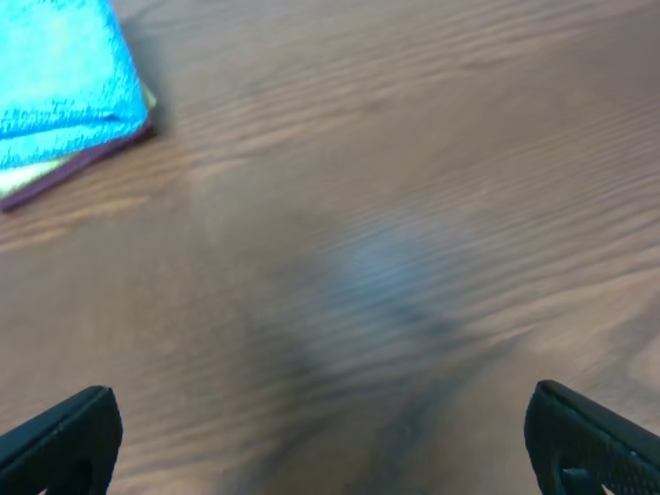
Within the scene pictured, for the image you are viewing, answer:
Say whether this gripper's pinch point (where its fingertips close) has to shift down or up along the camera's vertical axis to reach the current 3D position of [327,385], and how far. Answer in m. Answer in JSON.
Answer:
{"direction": "down", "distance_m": 0.032}

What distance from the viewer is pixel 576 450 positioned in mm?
79

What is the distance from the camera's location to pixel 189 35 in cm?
40.9

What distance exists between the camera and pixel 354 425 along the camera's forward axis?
20.1 centimetres

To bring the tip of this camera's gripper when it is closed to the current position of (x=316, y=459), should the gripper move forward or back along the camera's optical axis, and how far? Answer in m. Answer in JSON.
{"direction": "forward", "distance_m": 0.101}

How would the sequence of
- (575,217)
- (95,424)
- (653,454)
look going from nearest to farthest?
1. (653,454)
2. (95,424)
3. (575,217)

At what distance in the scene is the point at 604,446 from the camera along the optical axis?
0.071 metres

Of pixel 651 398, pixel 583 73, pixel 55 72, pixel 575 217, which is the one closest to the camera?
pixel 651 398

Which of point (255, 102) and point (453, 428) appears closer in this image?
point (453, 428)

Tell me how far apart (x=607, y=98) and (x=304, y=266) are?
220mm

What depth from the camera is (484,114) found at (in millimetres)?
295

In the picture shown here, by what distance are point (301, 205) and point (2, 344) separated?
0.195m

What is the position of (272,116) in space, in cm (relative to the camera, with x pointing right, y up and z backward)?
(-4.2, 9.7, -32.7)

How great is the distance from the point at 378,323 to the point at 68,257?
205 millimetres

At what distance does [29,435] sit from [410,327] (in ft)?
0.583

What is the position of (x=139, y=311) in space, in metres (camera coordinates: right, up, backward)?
(-0.109, -0.037, -0.252)

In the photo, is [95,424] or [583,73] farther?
[583,73]

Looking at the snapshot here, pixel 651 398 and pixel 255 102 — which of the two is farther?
pixel 255 102

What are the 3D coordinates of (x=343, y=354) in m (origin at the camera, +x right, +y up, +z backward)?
(0.006, -0.052, -0.220)

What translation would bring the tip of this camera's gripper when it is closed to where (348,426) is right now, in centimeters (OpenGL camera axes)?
(1.3, -4.7, -10.6)

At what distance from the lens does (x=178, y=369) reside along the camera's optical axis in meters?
0.229

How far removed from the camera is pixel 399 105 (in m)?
0.313

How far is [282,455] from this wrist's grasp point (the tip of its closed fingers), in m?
0.121

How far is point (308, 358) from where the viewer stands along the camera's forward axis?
222 millimetres

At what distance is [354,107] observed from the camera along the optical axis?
1.044 ft

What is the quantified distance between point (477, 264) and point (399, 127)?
0.115m

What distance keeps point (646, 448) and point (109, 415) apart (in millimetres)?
95
